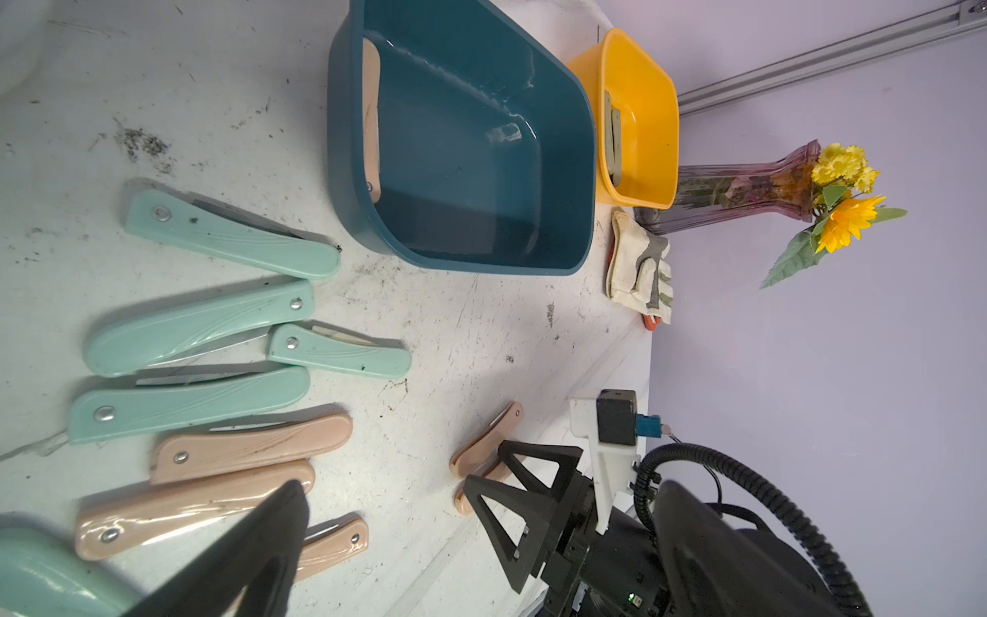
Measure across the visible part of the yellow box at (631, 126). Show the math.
Physical size ≈ 22.6 cm
Edges: (611, 30), (649, 207)
Size in pixels = √((649 - 611)² + (207 - 30)²) = 181 px
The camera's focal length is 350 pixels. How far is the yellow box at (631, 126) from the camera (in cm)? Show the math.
Depth = focal length × physical size / size in pixels = 350 × 22.6 / 181 = 43.7 cm
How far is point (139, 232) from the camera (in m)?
0.158
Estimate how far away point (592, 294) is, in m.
0.485
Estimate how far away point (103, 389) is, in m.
0.154
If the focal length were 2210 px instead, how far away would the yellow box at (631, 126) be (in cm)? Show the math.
Depth = focal length × physical size / size in pixels = 2210 × 22.6 / 181 = 275.9 cm
